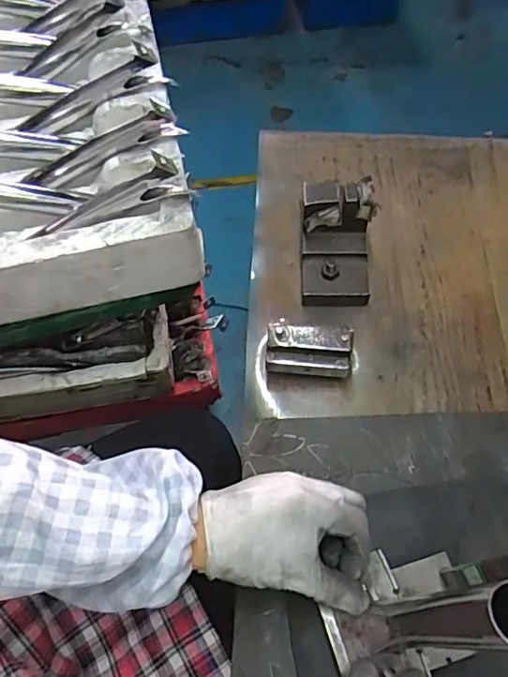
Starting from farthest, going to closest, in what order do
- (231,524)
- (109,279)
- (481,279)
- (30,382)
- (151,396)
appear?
(151,396) > (30,382) > (481,279) > (109,279) > (231,524)

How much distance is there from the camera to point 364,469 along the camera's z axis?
1.452 ft

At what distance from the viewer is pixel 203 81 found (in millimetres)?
1776

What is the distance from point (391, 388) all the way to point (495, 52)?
1.873 metres

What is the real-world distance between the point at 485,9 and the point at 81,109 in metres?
1.847

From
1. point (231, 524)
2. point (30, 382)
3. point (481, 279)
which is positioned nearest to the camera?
point (231, 524)

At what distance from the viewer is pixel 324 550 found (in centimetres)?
38.4

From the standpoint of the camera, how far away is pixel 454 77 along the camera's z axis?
1704mm

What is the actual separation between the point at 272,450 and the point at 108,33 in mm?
422

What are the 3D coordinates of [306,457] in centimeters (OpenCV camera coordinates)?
(4.4, 9.9, 45.0)

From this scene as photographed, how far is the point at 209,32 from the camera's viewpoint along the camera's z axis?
6.101 feet

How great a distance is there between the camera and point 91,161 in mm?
469

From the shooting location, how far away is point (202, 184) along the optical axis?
1.560 metres

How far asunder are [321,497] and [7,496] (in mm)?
196

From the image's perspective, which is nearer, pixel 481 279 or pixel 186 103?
pixel 481 279

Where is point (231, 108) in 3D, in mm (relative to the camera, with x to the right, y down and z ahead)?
(-76, -764, 1798)

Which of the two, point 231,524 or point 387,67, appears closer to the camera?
point 231,524

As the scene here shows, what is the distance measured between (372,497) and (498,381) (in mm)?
159

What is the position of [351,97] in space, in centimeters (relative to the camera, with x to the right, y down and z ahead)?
(32.1, -79.6, 179.4)

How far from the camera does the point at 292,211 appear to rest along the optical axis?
1.852ft

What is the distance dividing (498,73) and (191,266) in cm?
188.6

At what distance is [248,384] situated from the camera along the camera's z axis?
482 mm

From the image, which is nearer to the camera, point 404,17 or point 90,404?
point 90,404
